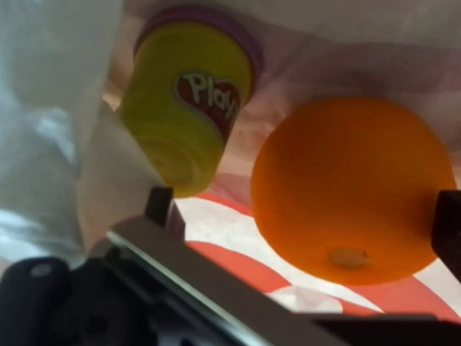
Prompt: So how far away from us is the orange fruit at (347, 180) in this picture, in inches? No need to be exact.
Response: 6 in

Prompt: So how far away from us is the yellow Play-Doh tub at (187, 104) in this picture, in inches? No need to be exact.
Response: 6 in

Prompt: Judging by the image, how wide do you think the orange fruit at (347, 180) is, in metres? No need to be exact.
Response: 0.06 m

